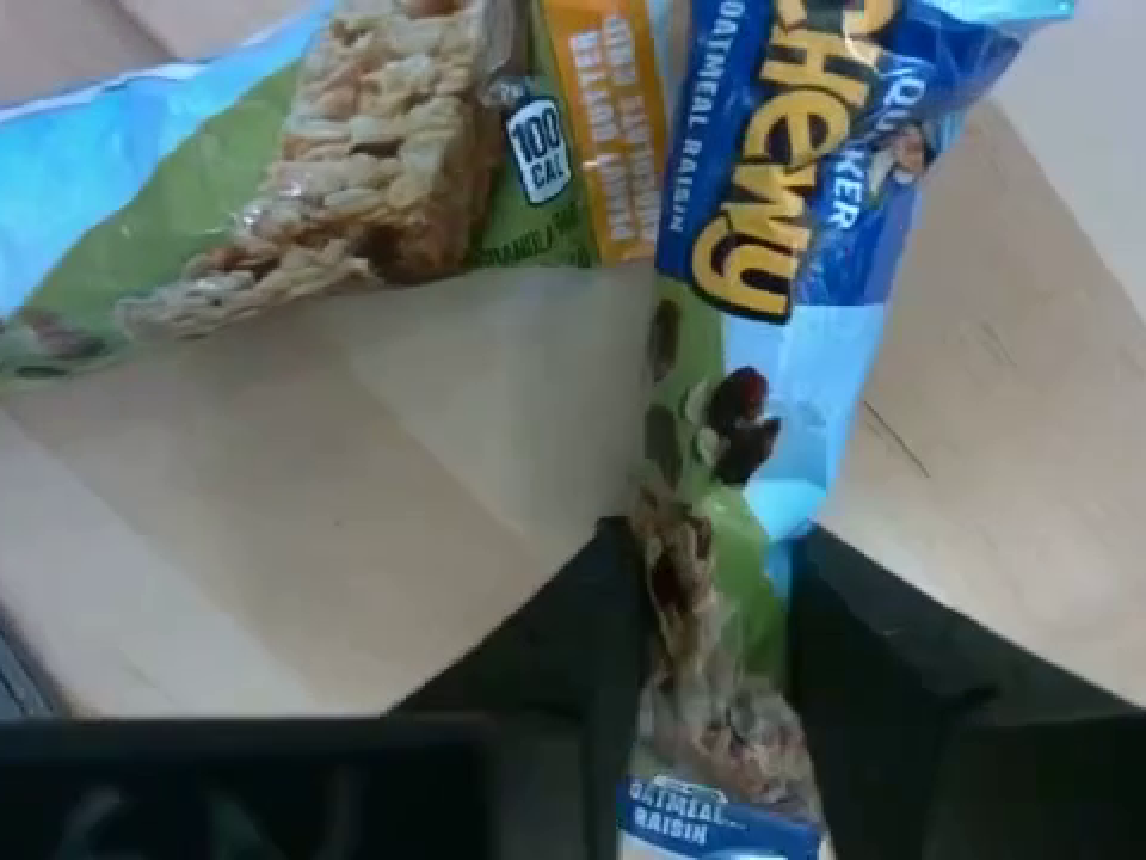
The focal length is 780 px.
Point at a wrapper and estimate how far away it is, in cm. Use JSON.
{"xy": [419, 142], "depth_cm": 8.3}
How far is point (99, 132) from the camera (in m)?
0.08
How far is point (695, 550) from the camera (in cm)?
8.8
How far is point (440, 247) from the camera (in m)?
0.09
